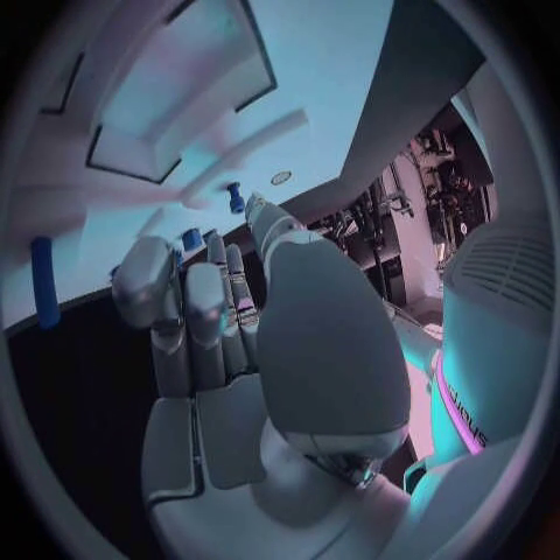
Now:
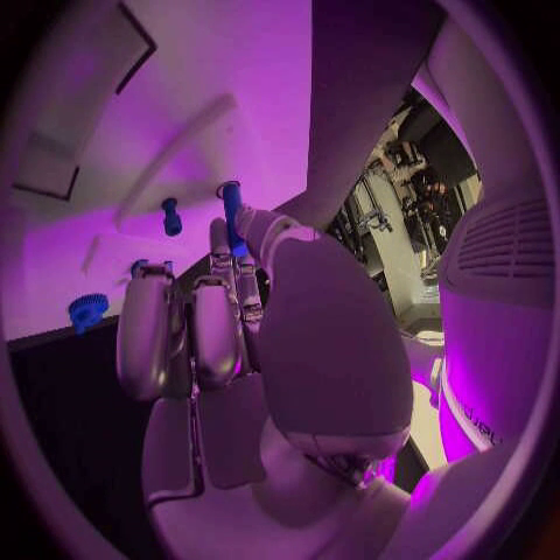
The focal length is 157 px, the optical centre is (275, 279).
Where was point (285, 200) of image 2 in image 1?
[320, 183]
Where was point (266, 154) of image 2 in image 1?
[316, 152]
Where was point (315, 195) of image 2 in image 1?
[346, 180]
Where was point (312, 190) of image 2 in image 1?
[343, 178]
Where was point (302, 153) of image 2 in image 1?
[344, 151]
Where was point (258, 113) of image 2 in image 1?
[319, 124]
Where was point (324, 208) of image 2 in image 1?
[351, 190]
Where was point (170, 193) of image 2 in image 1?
[236, 178]
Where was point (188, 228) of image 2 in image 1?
hidden
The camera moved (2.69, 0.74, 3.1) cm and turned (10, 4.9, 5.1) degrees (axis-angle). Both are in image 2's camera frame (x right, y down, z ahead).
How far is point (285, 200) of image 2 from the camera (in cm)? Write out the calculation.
In image 1: (320, 183)
Lens distortion: too large to triangulate
Depth ≈ 21.3 cm
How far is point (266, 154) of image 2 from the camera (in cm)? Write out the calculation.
In image 1: (316, 152)
Lens distortion: too large to triangulate
Depth ≈ 11.6 cm
